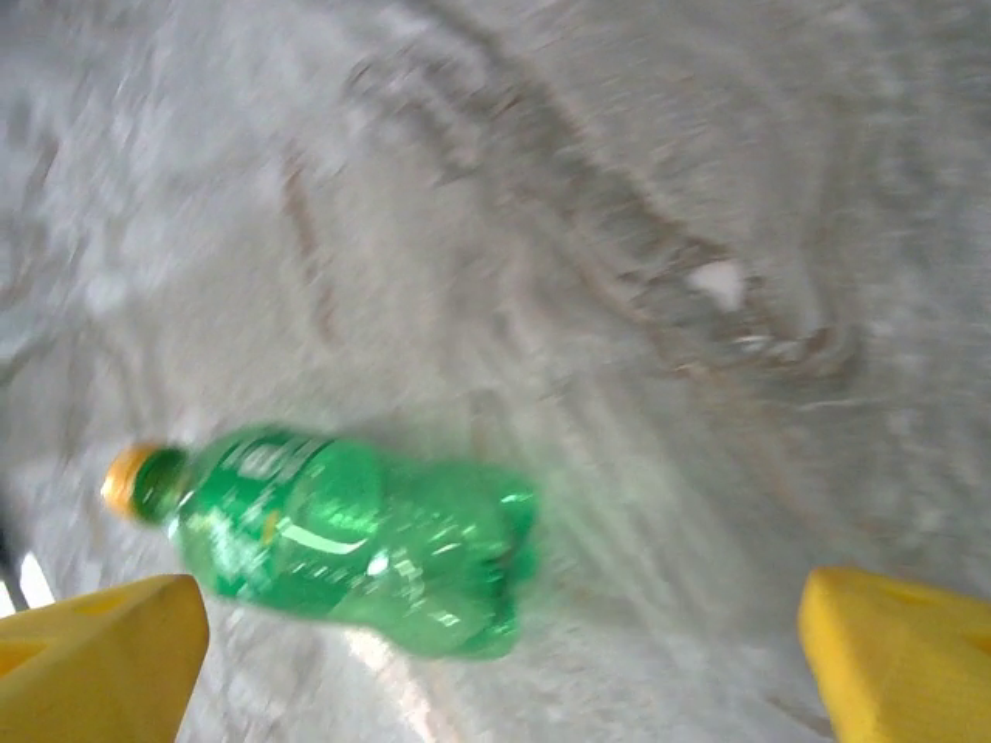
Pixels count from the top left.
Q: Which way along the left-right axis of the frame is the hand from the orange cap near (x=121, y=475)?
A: Right
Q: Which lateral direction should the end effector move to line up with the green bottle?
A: Left
